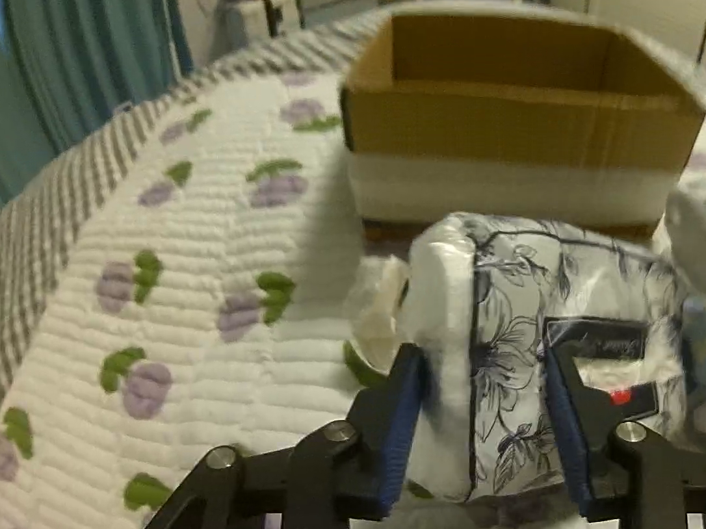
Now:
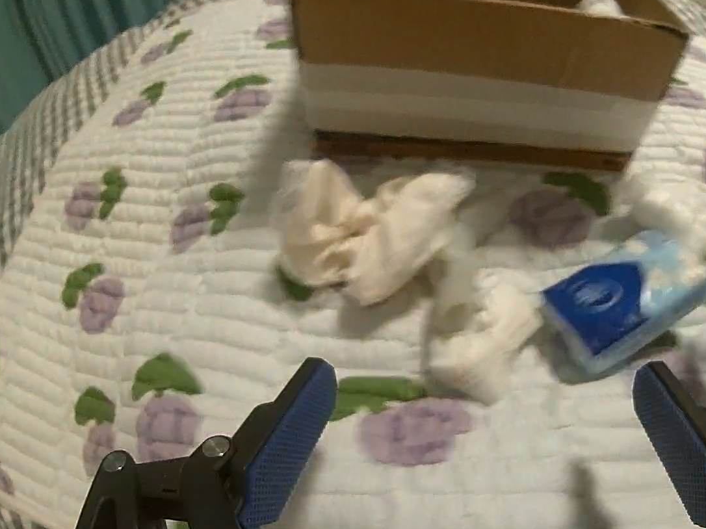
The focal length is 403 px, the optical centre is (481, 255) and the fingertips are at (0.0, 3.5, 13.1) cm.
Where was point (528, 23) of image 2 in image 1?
[561, 117]
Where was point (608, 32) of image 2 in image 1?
[634, 117]
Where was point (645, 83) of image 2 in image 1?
[670, 159]
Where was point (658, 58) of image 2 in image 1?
[681, 136]
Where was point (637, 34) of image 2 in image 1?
[661, 117]
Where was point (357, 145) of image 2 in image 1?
[407, 233]
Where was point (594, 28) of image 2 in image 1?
[623, 115]
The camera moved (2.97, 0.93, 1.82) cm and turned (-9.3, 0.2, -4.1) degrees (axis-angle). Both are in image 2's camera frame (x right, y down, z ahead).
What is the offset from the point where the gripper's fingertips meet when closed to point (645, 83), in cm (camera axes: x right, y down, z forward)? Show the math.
Match in image 1: (670, 159)
Lens distortion: noticeable, but triangulation still works here
Without the rotation = (670, 159) rotated by (9.3, -0.2, 4.1) degrees = (687, 102)
Parallax in x = 687 - 645 = 42 px
Pixels from centre = 687 - 481 = 206 px
Depth = (focal length · move right - pixels from centre · move ahead) / parallax = (403 · 2.97 - 206 · 1.82) / 42 = (1196.91 - 374.92) / 42 = 821.99 / 42 = 19.6 cm
Right of the camera ≈ 9.2 cm
Down from the camera ≈ -9.6 cm
From the fingertips = (right, down, depth) - fingertips = (9.2, -9.6, 19.6) - (0.0, 3.5, 13.1) = (9.2, -13.1, 6.5) cm
Between the fingers? no
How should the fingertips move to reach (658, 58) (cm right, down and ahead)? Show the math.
Match in image 1: (681, 136)
Lens distortion: noticeable, but triangulation still works here
Without the rotation = (681, 136) rotated by (9.3, -0.2, 4.1) degrees = (702, 77)
Parallax in x = 702 - 658 = 44 px
Pixels from centre = 702 - 481 = 221 px
Depth = (focal length · move right - pixels from centre · move ahead) / parallax = (403 · 2.97 - 221 · 1.82) / 44 = (1196.91 - 402.22) / 44 = 794.69 / 44 = 18.1 cm
Right of the camera ≈ 9.5 cm
Down from the camera ≈ -10.5 cm
From the fingertips = (right, down, depth) - fingertips = (9.5, -10.5, 18.1) - (0.0, 3.5, 13.1) = (9.5, -14.0, 5.0) cm
Between the fingers? no
